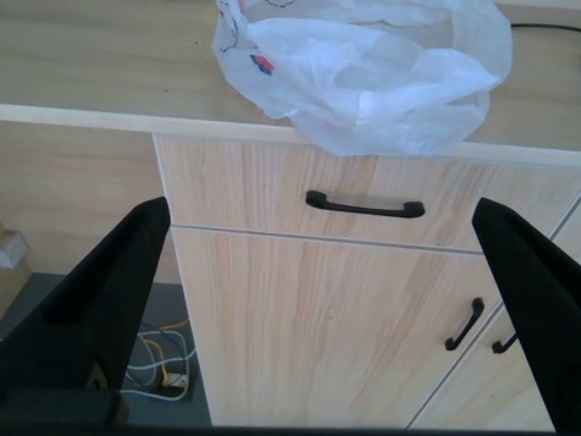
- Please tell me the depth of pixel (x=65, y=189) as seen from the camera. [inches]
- 40.9 inches
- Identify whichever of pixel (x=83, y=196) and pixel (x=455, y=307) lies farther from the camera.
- pixel (x=83, y=196)
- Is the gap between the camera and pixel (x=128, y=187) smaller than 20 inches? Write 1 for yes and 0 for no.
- 0
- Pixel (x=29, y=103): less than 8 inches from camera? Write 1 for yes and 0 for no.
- 0
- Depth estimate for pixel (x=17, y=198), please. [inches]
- 42.0 inches
